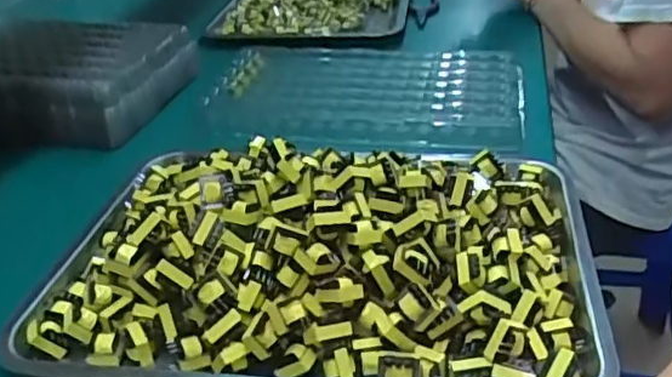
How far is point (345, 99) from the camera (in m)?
0.78
